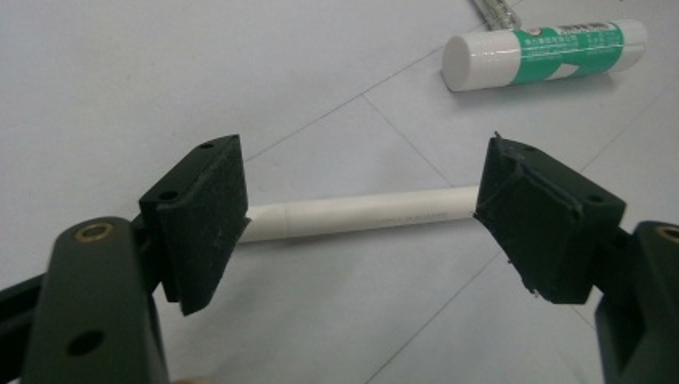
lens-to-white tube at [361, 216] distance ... 5 inches
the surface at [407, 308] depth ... 5 inches
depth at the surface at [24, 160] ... 5 inches
